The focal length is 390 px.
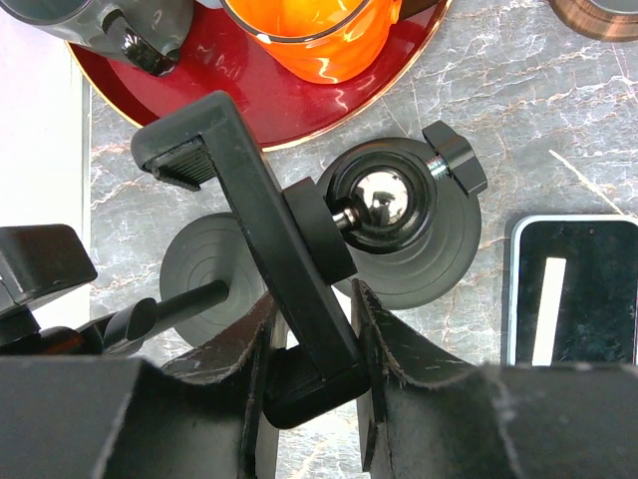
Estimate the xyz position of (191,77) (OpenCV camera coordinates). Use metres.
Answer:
(-0.099, -0.123, 0.291)

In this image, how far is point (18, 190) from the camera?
1.105 ft

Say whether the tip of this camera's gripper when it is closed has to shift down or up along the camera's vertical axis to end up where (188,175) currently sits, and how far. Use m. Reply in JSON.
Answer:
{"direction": "up", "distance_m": 0.038}

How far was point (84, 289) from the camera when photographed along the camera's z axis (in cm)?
33.4

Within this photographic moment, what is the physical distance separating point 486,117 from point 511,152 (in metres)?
0.03

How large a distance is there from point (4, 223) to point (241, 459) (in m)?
0.37

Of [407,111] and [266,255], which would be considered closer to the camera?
[266,255]

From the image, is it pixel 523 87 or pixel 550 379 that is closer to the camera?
pixel 550 379

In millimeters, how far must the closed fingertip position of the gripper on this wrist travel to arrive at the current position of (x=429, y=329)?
153

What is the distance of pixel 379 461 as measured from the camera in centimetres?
7.3

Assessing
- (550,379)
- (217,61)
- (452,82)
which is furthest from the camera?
(217,61)

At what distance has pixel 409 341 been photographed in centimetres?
8.8

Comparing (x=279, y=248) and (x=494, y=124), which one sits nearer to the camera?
(x=279, y=248)

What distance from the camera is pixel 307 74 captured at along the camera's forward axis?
24.4cm

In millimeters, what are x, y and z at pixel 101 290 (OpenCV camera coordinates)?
(-190, 42, 330)

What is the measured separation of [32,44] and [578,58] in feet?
1.39

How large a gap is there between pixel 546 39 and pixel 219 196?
0.24 m

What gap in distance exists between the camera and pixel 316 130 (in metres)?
0.26

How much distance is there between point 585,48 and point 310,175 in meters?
0.19

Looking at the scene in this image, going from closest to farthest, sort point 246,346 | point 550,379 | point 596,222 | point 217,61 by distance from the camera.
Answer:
1. point 550,379
2. point 246,346
3. point 596,222
4. point 217,61

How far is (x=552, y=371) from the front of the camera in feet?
0.11

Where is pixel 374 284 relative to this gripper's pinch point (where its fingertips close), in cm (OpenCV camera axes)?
(3.5, 1.1, 11.7)

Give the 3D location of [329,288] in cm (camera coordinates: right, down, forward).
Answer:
(0.1, 1.3, 10.3)

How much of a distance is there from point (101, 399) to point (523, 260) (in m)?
0.26

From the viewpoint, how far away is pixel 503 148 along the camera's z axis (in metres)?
0.25

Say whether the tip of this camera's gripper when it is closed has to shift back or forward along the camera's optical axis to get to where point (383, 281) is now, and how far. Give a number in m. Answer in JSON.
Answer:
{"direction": "forward", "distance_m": 0.116}

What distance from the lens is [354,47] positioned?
0.21 meters
